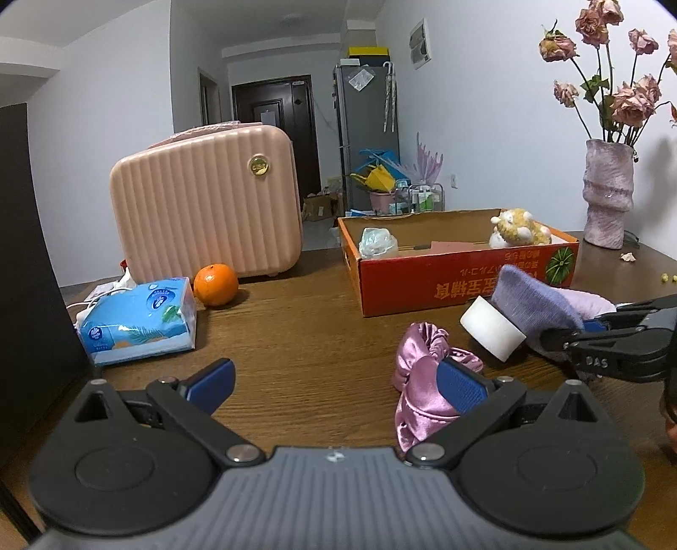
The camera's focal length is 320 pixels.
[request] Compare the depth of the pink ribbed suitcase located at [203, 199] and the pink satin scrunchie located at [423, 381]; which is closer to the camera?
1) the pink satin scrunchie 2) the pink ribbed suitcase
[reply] 1) the pink satin scrunchie
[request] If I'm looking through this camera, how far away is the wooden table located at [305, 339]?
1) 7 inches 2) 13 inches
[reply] 2) 13 inches
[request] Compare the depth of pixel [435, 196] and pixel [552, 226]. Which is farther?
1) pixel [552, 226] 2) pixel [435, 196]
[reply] 2) pixel [435, 196]
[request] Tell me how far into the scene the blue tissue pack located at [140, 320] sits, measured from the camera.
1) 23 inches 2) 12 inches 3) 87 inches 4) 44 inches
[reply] 2) 12 inches
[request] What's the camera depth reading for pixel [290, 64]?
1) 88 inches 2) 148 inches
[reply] 2) 148 inches
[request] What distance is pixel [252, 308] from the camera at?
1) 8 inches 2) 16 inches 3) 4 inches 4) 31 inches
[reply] 2) 16 inches
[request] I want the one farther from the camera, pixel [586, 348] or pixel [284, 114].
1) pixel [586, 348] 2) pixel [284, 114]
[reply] 2) pixel [284, 114]
